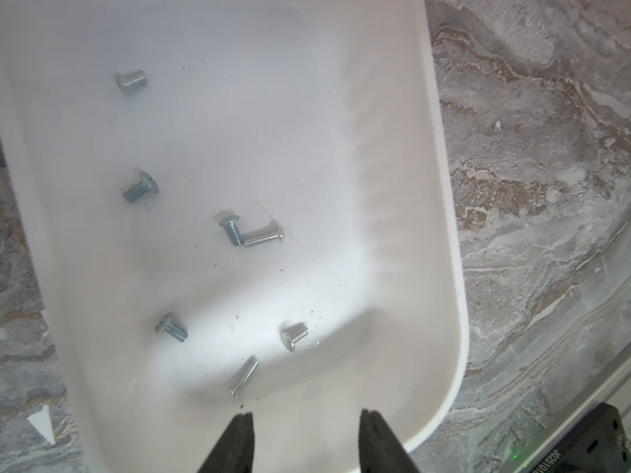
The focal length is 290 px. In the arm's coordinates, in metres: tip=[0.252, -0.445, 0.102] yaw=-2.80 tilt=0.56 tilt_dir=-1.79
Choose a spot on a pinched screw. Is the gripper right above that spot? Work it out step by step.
Pinched screw: pixel (228, 223)
Spot straight below the gripper: (261, 347)
Error right in the picture ≈ -0.020 m
Error up in the picture ≈ 0.069 m
Picture right, in the arm's axes = (cos(yaw), sin(yaw)) = (cos(-2.80), sin(-2.80)) = (-0.942, -0.335)
Picture up, in the arm's axes = (-sin(yaw), cos(yaw)) = (0.335, -0.942)
Move = error right · picture right + error up · picture up = -0.020 · (-0.942, -0.335) + 0.069 · (0.335, -0.942) = (0.042, -0.058) m
Target = tip + move = (0.252, -0.445) + (0.042, -0.058) = (0.294, -0.503) m
Length of the move = √(0.042² + (-0.058)²) = 0.072 m
Lined up (within 0.02 m)? 0.072 ≥ 0.02, so no
